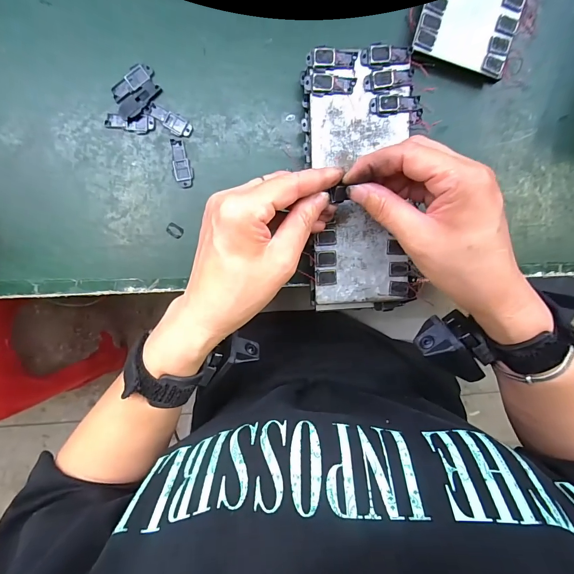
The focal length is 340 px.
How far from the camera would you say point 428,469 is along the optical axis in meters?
0.20

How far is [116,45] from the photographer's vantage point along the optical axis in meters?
0.28

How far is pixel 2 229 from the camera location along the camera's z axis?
293 millimetres

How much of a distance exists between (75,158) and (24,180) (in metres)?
0.05

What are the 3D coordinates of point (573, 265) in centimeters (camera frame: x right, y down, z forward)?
(27.4, -2.0, 32.2)

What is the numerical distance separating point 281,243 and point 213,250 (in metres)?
0.04

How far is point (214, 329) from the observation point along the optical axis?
21.9 cm

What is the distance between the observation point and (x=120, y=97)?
282 millimetres

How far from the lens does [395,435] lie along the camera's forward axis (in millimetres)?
229

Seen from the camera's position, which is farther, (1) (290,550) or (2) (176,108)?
(2) (176,108)

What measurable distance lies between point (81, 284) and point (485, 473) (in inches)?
13.36

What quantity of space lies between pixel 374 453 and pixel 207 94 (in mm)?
307

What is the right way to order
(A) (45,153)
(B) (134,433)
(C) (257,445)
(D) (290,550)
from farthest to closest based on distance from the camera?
(A) (45,153), (B) (134,433), (C) (257,445), (D) (290,550)

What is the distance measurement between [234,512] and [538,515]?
0.16 meters

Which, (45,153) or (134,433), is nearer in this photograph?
(134,433)

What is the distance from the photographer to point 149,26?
277 mm

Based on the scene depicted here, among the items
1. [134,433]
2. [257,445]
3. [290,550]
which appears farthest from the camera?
[134,433]

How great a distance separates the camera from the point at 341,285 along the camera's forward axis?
28.8 centimetres

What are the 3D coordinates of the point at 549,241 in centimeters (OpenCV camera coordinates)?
(24.9, -4.3, 31.9)

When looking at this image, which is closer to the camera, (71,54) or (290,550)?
(290,550)

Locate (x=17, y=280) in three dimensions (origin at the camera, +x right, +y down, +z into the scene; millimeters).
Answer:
(-239, -6, 298)

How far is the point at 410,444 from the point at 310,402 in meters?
0.11

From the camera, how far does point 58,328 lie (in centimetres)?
99.2
